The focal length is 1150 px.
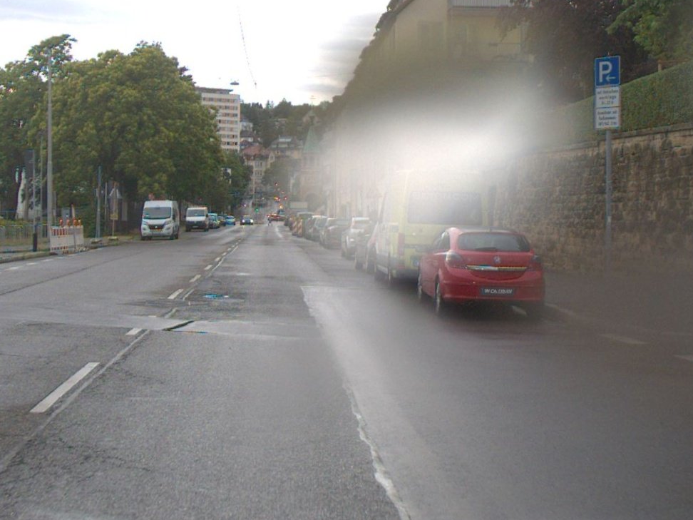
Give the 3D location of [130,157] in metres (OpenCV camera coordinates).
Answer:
(-14.46, -6.51, 76.50)

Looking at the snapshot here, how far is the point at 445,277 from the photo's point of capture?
18.3 metres

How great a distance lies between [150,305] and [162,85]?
61.4 m

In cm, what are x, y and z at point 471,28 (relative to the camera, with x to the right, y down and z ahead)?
(743, -1308, 6818)

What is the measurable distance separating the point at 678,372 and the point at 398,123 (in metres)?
57.6

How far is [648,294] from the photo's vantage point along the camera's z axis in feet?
65.5

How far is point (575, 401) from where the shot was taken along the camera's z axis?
9406 mm

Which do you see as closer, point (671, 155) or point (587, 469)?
point (587, 469)

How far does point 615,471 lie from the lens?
6.93 m

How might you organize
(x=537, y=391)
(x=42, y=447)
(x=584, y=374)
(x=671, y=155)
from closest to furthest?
(x=42, y=447)
(x=537, y=391)
(x=584, y=374)
(x=671, y=155)

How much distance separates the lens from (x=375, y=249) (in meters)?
28.9

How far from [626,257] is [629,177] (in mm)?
1679

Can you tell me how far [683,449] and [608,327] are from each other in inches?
374

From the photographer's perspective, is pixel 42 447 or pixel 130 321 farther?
pixel 130 321

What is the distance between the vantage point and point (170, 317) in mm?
17075

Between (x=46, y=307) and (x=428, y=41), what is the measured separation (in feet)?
170

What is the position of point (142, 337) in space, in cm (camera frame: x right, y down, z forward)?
(-250, 90, 1408)

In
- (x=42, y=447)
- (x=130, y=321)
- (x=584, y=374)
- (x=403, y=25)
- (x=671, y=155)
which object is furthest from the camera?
(x=403, y=25)

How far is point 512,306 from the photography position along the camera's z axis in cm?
1799

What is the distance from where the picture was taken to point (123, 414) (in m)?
8.82

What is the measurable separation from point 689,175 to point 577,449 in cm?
1515

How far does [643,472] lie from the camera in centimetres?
687

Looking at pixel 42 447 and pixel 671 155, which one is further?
pixel 671 155
